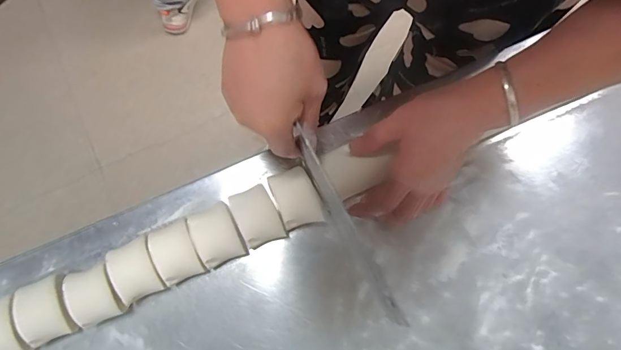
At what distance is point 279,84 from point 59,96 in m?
1.229

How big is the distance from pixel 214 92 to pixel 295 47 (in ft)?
3.264

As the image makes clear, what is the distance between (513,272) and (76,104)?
1.299 m

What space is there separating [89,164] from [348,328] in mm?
1070

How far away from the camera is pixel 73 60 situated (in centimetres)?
125.7

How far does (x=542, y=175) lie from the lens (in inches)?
16.04

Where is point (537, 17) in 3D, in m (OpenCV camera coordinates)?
(0.245, -0.170, 0.418)

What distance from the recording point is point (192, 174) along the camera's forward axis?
115.5 cm

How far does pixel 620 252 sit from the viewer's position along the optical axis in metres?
0.393

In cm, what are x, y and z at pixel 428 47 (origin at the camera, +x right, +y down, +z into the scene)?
(17.5, -18.8, 57.5)

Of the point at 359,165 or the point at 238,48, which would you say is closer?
the point at 238,48

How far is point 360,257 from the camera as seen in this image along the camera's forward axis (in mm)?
389

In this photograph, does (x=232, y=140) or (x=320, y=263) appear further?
(x=232, y=140)

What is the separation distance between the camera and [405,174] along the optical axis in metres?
0.338

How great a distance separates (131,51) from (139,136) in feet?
0.963

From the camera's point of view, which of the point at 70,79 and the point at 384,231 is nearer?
the point at 384,231

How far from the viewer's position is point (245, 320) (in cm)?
38.2

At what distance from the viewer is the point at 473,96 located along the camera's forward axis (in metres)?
0.308

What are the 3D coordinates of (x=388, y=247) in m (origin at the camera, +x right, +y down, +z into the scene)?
(0.078, 0.072, 0.386)

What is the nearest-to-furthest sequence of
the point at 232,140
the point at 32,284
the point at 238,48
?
the point at 238,48 < the point at 32,284 < the point at 232,140

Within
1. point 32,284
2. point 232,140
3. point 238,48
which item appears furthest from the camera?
point 232,140

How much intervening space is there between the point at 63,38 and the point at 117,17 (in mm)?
187

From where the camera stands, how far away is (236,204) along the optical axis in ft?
1.241
